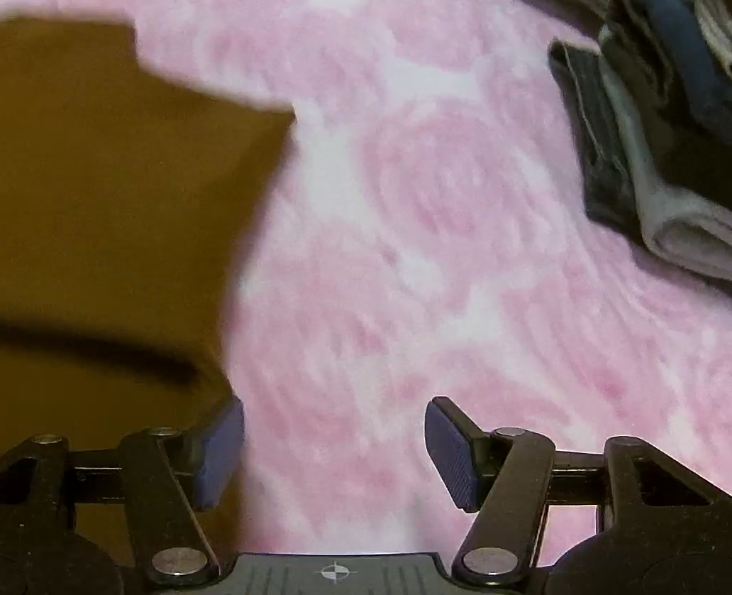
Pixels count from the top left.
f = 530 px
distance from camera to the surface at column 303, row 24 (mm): 360
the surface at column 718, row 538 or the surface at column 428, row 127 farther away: surface at column 428, row 127
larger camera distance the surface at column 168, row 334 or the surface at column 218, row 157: surface at column 218, row 157
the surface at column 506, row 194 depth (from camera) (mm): 313
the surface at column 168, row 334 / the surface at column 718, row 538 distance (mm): 199
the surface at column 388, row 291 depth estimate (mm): 256
